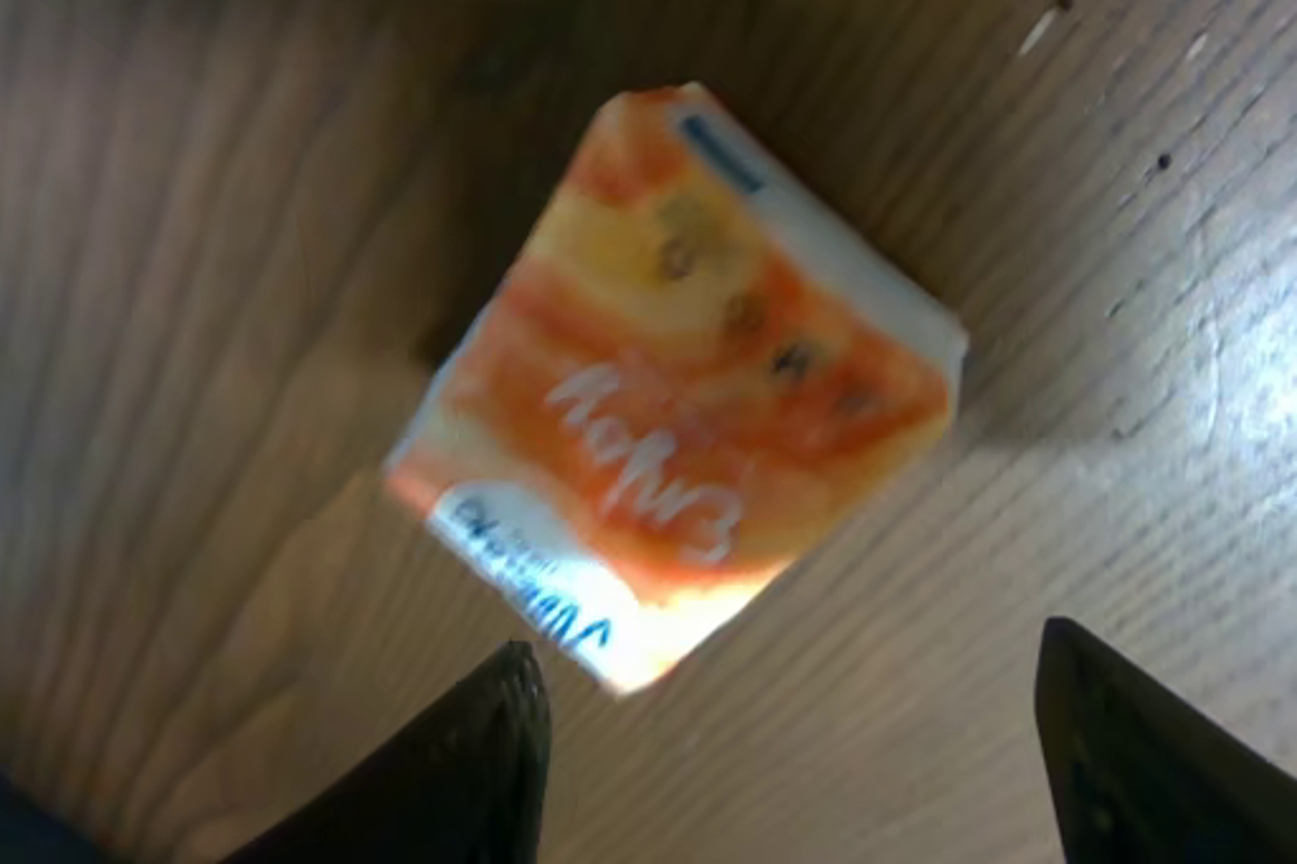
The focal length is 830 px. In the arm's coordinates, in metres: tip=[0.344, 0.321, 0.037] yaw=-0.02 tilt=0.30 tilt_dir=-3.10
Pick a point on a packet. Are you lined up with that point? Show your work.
Packet: at (697, 378)
Going straight down, the gripper lands at: (856, 504)
Offset right in the image ≈ -0.012 m
Offset up in the image ≈ 0.036 m
Image right, in the arm's axes = (cos(yaw), sin(yaw)) = (cos(-0.02), sin(-0.02)) = (1.000, -0.020)
Image up, in the arm's axes = (-sin(yaw), cos(yaw)) = (0.020, 1.000)
Move = offset right × image right + offset up × image up = -0.012 × (1.000, -0.020) + 0.036 × (0.020, 1.000) = (-0.011, 0.036) m
New position = tip + move = (0.344, 0.321) + (-0.011, 0.036) = (0.333, 0.357) m
Length of the move = √((-0.011)² + 0.036²) = 0.038 m
Lined up (within 0.02 m)? 0.038 ≥ 0.02, so no
